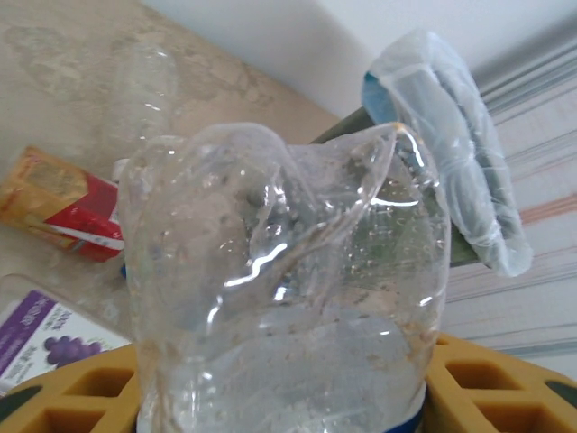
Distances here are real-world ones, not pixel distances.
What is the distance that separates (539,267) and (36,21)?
0.81m

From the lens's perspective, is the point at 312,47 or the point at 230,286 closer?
the point at 230,286

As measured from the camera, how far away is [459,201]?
27.5cm

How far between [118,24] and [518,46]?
2.360 feet

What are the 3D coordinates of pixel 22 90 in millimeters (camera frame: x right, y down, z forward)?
(-233, -110, 309)

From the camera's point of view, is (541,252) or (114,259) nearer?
(114,259)

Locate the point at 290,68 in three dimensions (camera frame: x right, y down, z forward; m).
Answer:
(0.011, -0.271, 0.650)

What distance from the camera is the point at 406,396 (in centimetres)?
5.8

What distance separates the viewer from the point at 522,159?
66.4 centimetres

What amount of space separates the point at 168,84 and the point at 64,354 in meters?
0.33

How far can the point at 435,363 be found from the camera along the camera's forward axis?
0.225ft

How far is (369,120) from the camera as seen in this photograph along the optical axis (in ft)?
1.15

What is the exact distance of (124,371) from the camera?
0.07 metres

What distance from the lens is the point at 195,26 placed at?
0.53 m

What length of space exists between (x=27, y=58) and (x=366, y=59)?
542 millimetres

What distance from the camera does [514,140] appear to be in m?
0.68

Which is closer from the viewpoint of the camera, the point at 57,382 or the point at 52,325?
the point at 57,382

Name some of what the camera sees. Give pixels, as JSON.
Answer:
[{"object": "crumpled clear bottle", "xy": [288, 289]}]
